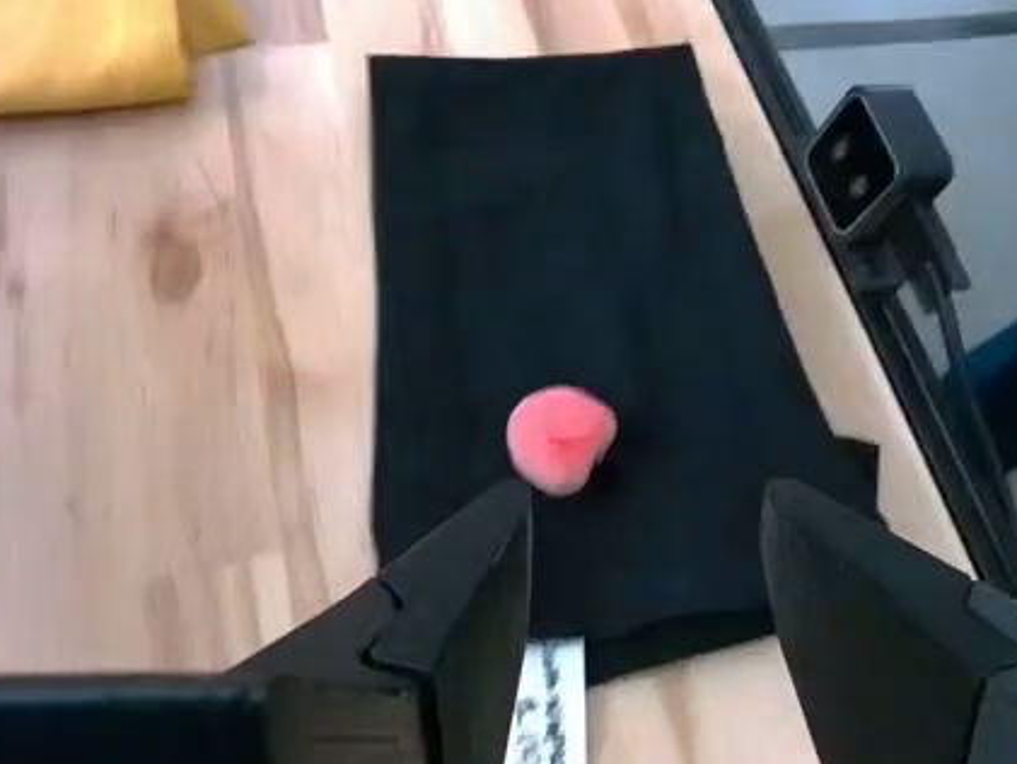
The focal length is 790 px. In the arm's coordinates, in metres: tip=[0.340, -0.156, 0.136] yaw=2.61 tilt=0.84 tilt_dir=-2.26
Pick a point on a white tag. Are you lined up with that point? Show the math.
White tag: at (544, 760)
Where the gripper would land if it went straight down: (543, 665)
Gap right in the picture ≈ 0.001 m
Gap up in the picture ≈ -0.026 m
Picture right, in the arm's axes = (cos(yaw), sin(yaw)) = (cos(2.61), sin(2.61)) = (-0.862, 0.507)
Picture up, in the arm's axes = (-sin(yaw), cos(yaw)) = (-0.507, -0.862)
Move = gap right × picture right + gap up × picture up = 0.001 × (-0.862, 0.507) + (-0.026) × (-0.507, -0.862) = (0.012, 0.023) m
Goal = tip + move = (0.340, -0.156) + (0.012, 0.023) = (0.352, -0.133) m
Length of the move = √(0.012² + 0.023²) = 0.026 m
Lined up (within 0.02 m)? 0.026 ≥ 0.02, so no
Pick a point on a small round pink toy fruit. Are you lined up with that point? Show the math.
Small round pink toy fruit: at (561, 433)
Where the gripper would land if it went straight down: (543, 665)
Gap right in the picture ≈ 0.001 m
Gap up in the picture ≈ 0.064 m
Picture right, in the arm's axes = (cos(yaw), sin(yaw)) = (cos(2.61), sin(2.61)) = (-0.862, 0.507)
Picture up, in the arm's axes = (-sin(yaw), cos(yaw)) = (-0.507, -0.862)
Move = gap right × picture right + gap up × picture up = 0.001 × (-0.862, 0.507) + 0.064 × (-0.507, -0.862) = (-0.033, -0.055) m
Goal = tip + move = (0.340, -0.156) + (-0.033, -0.055) = (0.307, -0.211) m
Length of the move = √((-0.033)² + (-0.055)²) = 0.064 m
Lined up (within 0.02 m)? 0.064 ≥ 0.02, so no
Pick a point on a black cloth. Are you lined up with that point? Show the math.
Black cloth: at (566, 247)
Where the gripper would land if it went straight down: (543, 665)
Gap right in the picture ≈ 0.003 m
Gap up in the picture ≈ 0.150 m
Picture right, in the arm's axes = (cos(yaw), sin(yaw)) = (cos(2.61), sin(2.61)) = (-0.862, 0.507)
Picture up, in the arm's axes = (-sin(yaw), cos(yaw)) = (-0.507, -0.862)
Move = gap right × picture right + gap up × picture up = 0.003 × (-0.862, 0.507) + 0.150 × (-0.507, -0.862) = (-0.079, -0.128) m
Goal = tip + move = (0.340, -0.156) + (-0.079, -0.128) = (0.261, -0.284) m
Length of the move = √((-0.079)² + (-0.128)²) = 0.150 m
Lined up (within 0.02 m)? 0.150 ≥ 0.02, so no
